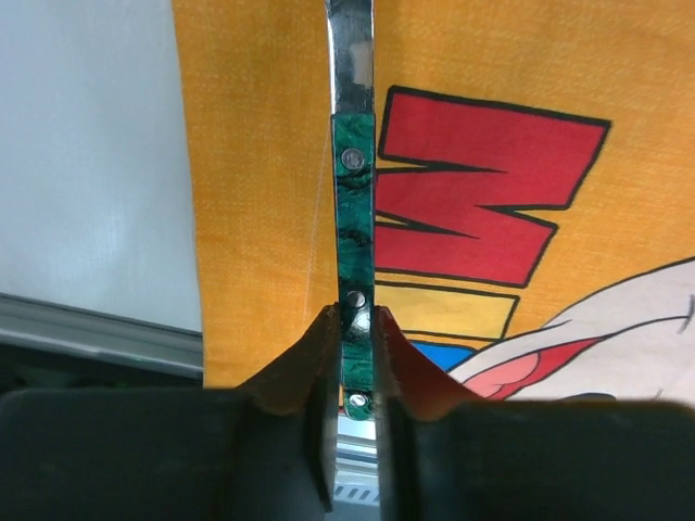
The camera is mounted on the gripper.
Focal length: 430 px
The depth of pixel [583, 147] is 14.5 centimetres.
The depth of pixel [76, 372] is 22.0 centimetres.
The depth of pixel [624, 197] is 15.7 centimetres.
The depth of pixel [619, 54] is 12.6 centimetres.
